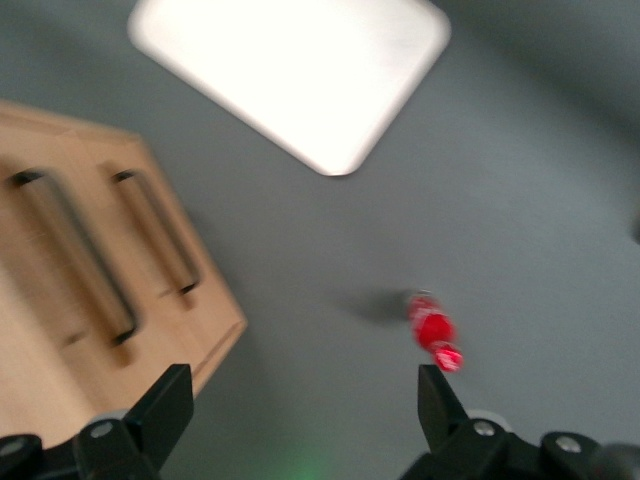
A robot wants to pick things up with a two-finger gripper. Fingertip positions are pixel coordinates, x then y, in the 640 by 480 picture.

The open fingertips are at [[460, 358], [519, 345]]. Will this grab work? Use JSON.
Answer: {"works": false, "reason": "finger_hits_object"}

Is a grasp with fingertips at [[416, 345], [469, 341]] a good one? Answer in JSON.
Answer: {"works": true}

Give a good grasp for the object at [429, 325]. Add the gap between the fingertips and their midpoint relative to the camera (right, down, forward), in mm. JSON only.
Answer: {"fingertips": [[426, 359], [460, 341]], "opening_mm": 46, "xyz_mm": [146, 135, 472]}

